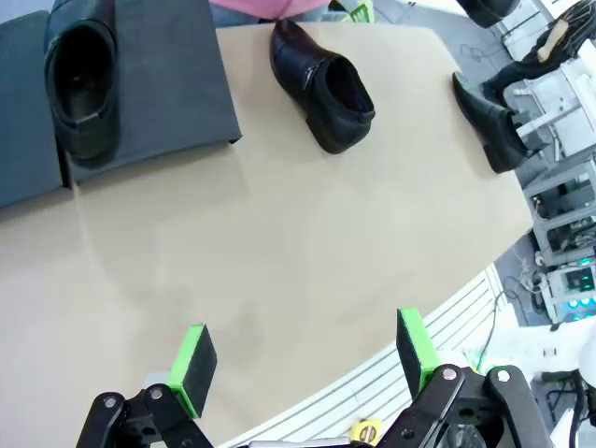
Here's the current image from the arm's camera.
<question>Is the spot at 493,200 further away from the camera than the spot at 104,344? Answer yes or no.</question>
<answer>Yes.</answer>
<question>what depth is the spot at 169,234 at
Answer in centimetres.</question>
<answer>About 42.3 cm.</answer>
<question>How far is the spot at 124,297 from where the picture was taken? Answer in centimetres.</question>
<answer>About 38.8 cm.</answer>
